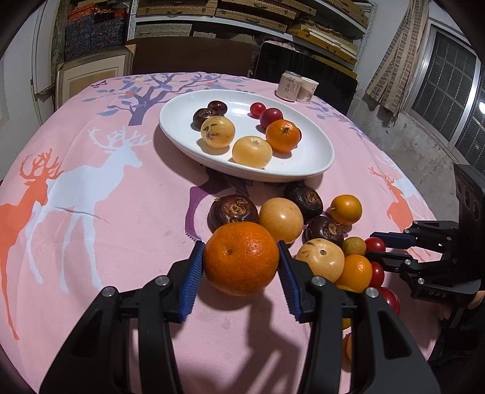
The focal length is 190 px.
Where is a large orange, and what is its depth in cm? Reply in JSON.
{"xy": [241, 255], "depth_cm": 9.6}
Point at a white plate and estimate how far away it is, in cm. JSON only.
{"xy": [312, 158], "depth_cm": 25.2}
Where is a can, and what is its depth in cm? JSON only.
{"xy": [290, 82], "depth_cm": 45.4}
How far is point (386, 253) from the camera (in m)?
0.136
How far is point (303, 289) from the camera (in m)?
0.073
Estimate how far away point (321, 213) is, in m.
0.187
